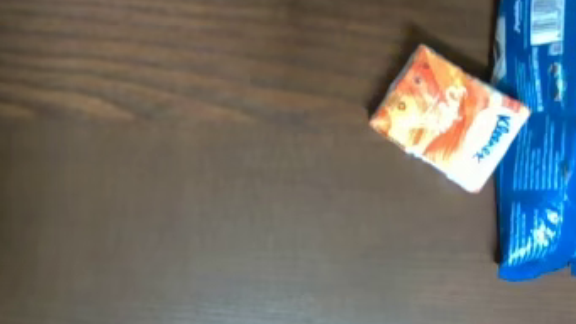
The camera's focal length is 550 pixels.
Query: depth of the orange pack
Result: Roughly 31.2 centimeters.
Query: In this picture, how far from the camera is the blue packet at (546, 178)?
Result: Roughly 29.7 centimeters.
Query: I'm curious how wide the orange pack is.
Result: Roughly 5.1 centimeters.
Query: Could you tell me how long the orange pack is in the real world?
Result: Roughly 7.5 centimeters.
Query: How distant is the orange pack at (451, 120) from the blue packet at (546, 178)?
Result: Roughly 6.0 centimeters.
